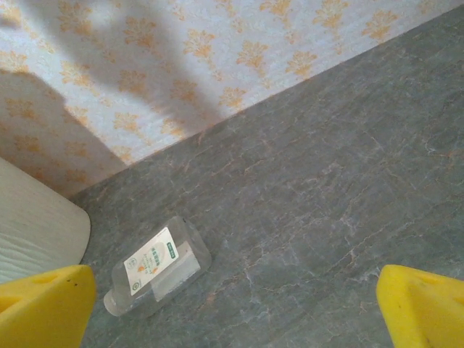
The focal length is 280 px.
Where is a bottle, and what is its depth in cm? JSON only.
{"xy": [148, 277], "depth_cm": 39.1}
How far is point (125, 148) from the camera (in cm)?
63.2
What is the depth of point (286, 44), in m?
0.49
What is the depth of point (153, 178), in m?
0.59
